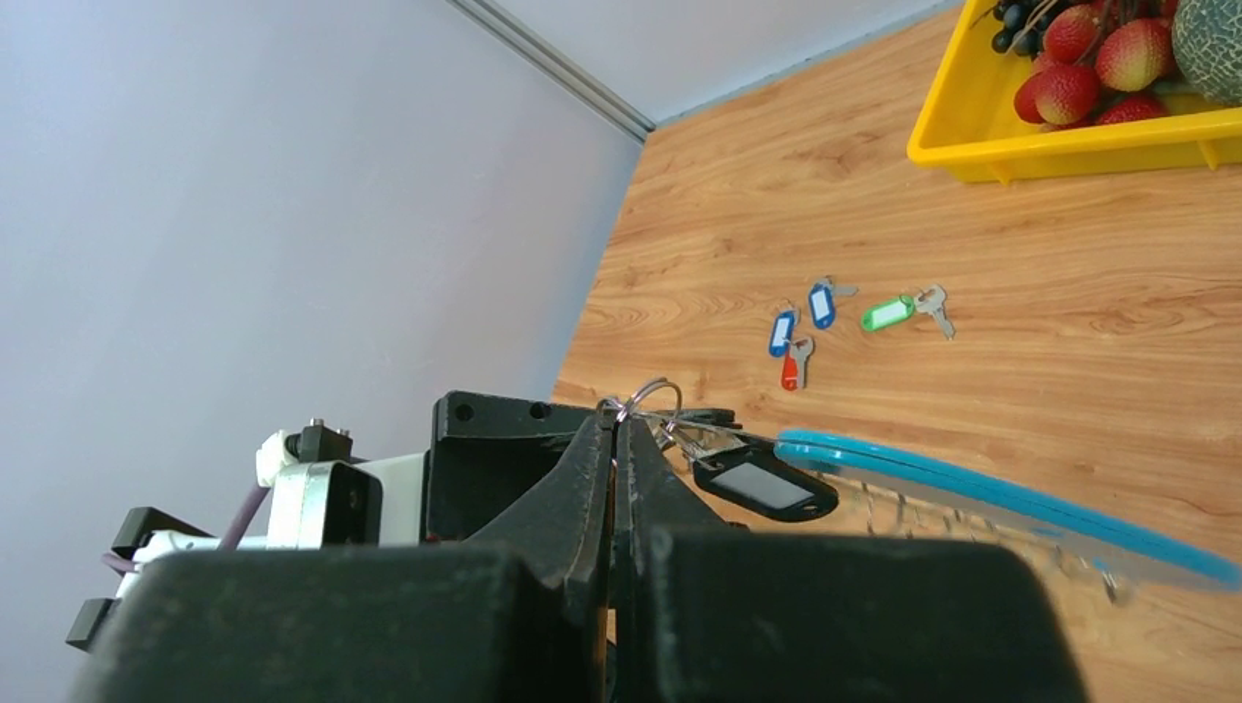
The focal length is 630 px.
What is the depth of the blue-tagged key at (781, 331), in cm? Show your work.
Physical span ≈ 5.4 cm
Edge pixels: (774, 356), (790, 306)
Span in the image = √((790 - 774)² + (356 - 306)²) = 52 px
Depth = focal length × physical span / span in the image = 630 × 5.4 / 52 = 65.4 cm
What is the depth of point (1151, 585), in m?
0.342
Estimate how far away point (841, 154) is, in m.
0.665
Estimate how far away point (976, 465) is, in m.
0.436
